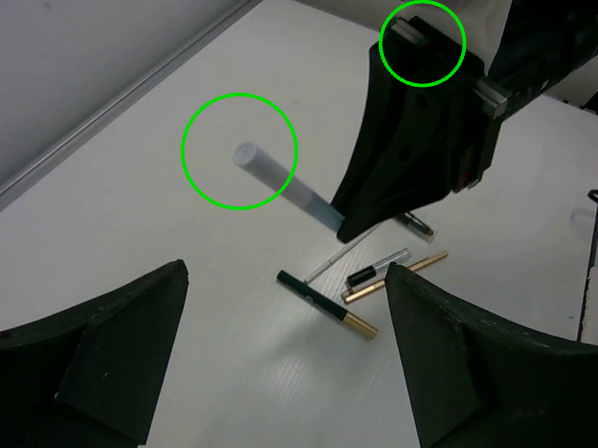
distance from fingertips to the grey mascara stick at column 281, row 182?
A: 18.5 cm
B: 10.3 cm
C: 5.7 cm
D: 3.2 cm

C

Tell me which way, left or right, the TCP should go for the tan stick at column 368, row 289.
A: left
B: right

B

